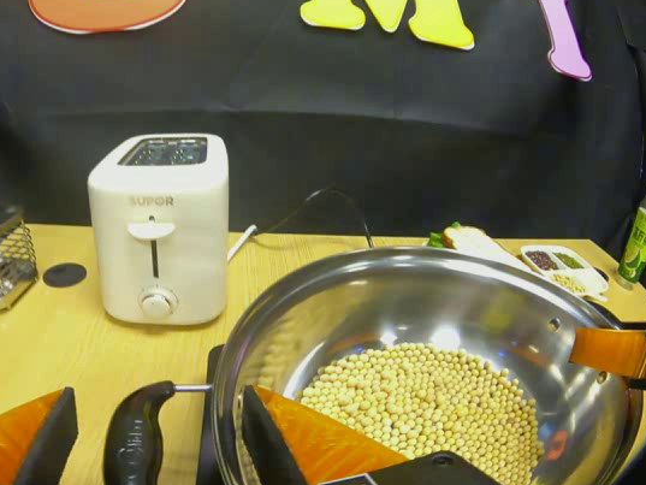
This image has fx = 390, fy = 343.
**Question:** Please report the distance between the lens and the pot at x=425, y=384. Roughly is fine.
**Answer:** Maybe 9 inches.

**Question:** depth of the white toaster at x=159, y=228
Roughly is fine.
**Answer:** I'd estimate 10 inches.

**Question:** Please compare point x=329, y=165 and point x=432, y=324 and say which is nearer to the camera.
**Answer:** Point x=432, y=324, I think.

